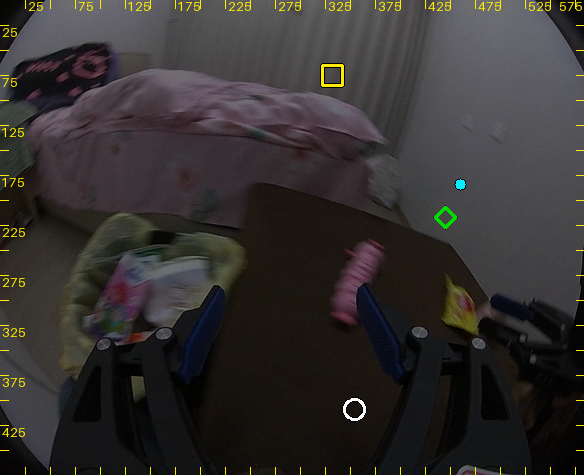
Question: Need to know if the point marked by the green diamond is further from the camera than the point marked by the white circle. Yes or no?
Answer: Yes

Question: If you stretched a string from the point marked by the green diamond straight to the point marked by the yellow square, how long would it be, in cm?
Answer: 166.2

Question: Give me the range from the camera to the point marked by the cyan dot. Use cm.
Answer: 100.1

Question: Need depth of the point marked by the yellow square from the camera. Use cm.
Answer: 175.9

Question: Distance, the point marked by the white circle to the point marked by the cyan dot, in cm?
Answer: 134.3

